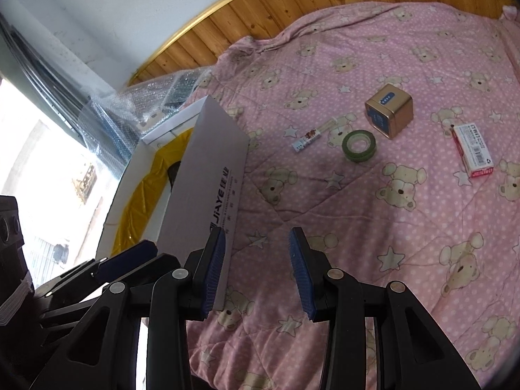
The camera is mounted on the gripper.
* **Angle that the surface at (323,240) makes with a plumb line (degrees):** 90 deg
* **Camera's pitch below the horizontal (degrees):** 47 deg
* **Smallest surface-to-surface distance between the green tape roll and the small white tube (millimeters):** 41 millimetres
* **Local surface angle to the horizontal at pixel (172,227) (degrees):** 89 deg
